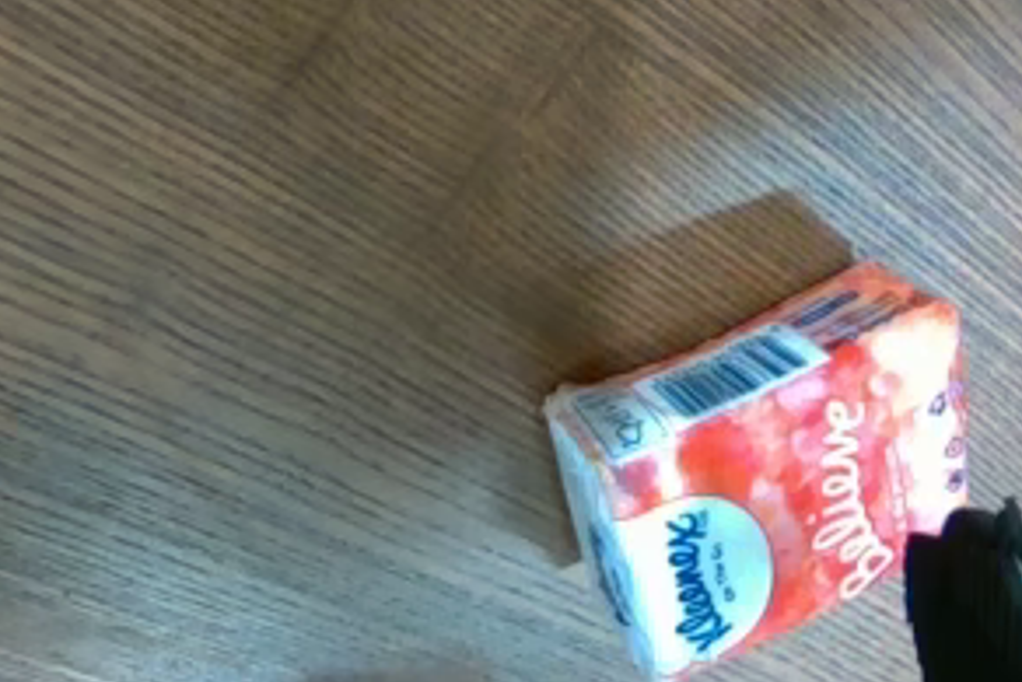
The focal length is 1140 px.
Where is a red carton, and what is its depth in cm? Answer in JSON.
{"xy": [761, 456], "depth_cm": 19.5}
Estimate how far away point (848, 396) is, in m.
0.197
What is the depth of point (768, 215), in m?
0.214
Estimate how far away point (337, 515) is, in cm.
21.0
